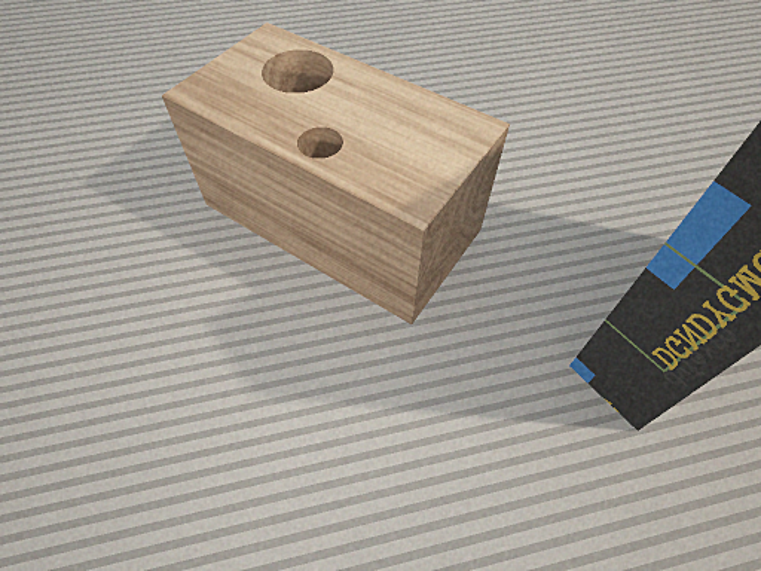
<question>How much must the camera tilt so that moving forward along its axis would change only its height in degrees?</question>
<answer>33 degrees</answer>
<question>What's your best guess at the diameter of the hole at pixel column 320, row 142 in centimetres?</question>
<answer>2.0cm</answer>
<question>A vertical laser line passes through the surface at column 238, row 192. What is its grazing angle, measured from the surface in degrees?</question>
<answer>0 degrees</answer>
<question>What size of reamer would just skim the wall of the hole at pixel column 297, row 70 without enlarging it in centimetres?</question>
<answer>3.6cm</answer>
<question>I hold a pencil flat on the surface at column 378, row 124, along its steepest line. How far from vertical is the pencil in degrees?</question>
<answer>90 degrees</answer>
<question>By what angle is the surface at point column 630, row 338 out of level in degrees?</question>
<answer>90 degrees</answer>
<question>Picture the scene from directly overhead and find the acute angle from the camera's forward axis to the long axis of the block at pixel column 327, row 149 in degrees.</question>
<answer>57 degrees</answer>
